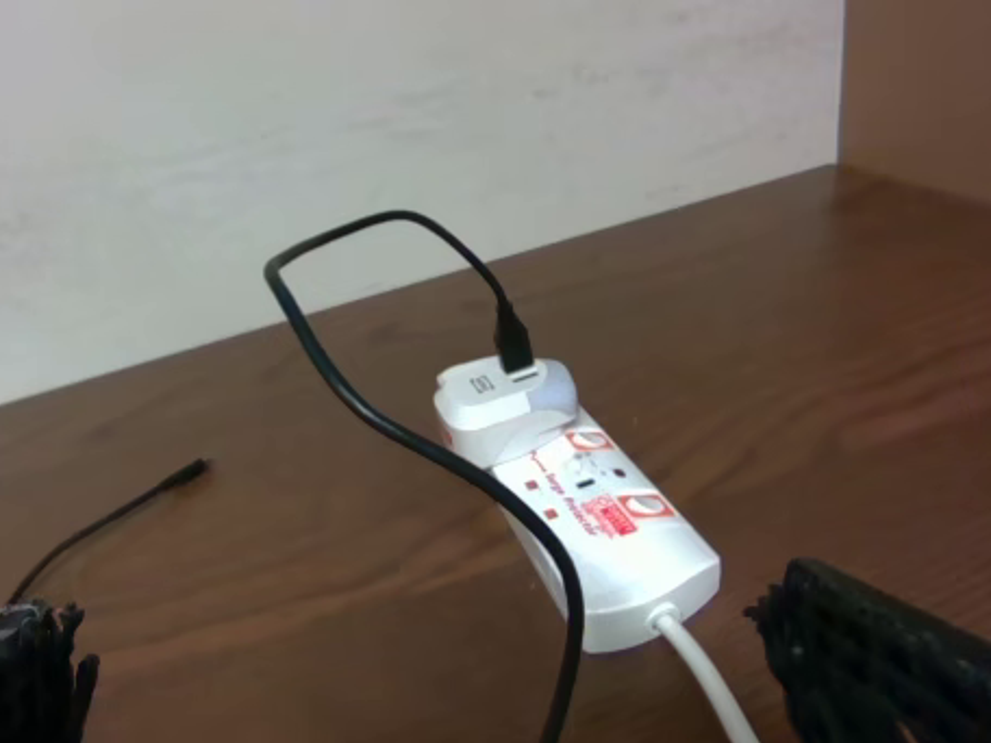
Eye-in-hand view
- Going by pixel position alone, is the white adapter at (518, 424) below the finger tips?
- No.
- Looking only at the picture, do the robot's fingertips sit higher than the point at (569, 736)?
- Yes.
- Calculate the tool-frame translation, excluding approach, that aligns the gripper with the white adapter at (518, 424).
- Right: 5.9 cm, down: 8.8 cm.
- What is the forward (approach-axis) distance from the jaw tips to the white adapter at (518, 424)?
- 23.5 cm.
